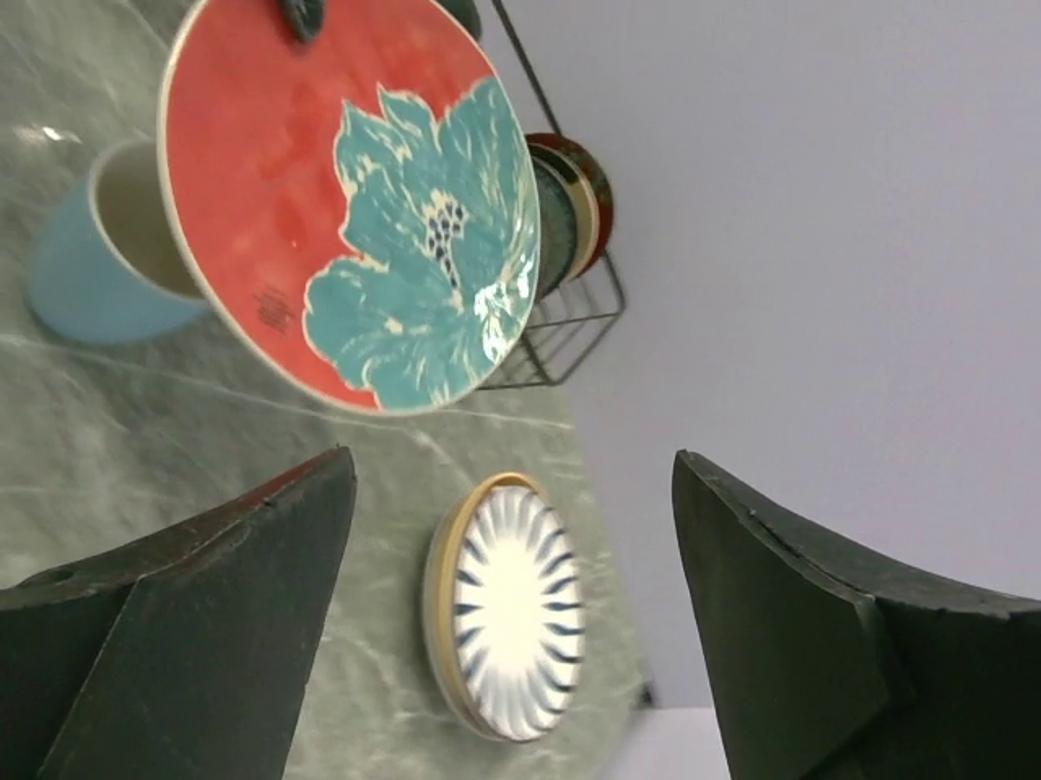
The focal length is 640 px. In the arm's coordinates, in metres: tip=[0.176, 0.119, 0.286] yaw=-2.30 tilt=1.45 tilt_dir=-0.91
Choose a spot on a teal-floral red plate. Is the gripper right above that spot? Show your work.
Teal-floral red plate: at (350, 203)
Going straight down, the gripper lands at: (24, 586)
Offset right in the picture ≈ 0.026 m
Offset up in the picture ≈ 0.165 m
Picture right, in the arm's axes = (cos(yaw), sin(yaw)) = (cos(-2.30), sin(-2.30)) = (-0.666, -0.746)
Picture up, in the arm's axes = (-sin(yaw), cos(yaw)) = (0.746, -0.666)
Move = offset right · picture right + offset up · picture up = 0.026 · (-0.666, -0.746) + 0.165 · (0.746, -0.666) = (0.106, -0.129) m
New position = tip + move = (0.176, 0.119) + (0.106, -0.129) = (0.282, -0.010) m
Length of the move = √(0.106² + (-0.129)²) = 0.167 m
Lined up (within 0.02 m)? 0.167 ≥ 0.02, so no
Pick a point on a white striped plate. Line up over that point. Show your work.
White striped plate: at (513, 626)
Going straight down, the gripper lands at: (24, 586)
Offset right in the picture ≈ 0.332 m
Offset up in the picture ≈ 0.014 m, ignoring height (the point only appears below the landing spot because of the viewpoint)
Picture right, in the arm's axes = (cos(yaw), sin(yaw)) = (cos(-2.30), sin(-2.30)) = (-0.666, -0.746)
Picture up, in the arm's axes = (-sin(yaw), cos(yaw)) = (0.746, -0.666)
Move = offset right · picture right + offset up · picture up = 0.332 · (-0.666, -0.746) + 0.014 · (0.746, -0.666) = (-0.211, -0.257) m
New position = tip + move = (0.176, 0.119) + (-0.211, -0.257) = (-0.035, -0.138) m
Length of the move = √((-0.211)² + (-0.257)²) = 0.333 m
Lined up to begin with (within 0.02 m)? 0.333 ≥ 0.02, so no
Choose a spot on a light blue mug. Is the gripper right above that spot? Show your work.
Light blue mug: at (82, 260)
Going straight down, the gripper lands at: (24, 586)
Offset right in the picture ≈ -0.045 m, ignoring height (the point only appears right of the landing spot because of the viewpoint)
Offset up in the picture ≈ 0.127 m
Picture right, in the arm's axes = (cos(yaw), sin(yaw)) = (cos(-2.30), sin(-2.30)) = (-0.666, -0.746)
Picture up, in the arm's axes = (-sin(yaw), cos(yaw)) = (0.746, -0.666)
Move = offset right · picture right + offset up · picture up = -0.045 · (-0.666, -0.746) + 0.127 · (0.746, -0.666) = (0.125, -0.051) m
New position = tip + move = (0.176, 0.119) + (0.125, -0.051) = (0.301, 0.068) m
Length of the move = √(0.125² + (-0.051)²) = 0.135 m
Lined up (within 0.02 m)? 0.135 ≥ 0.02, so no
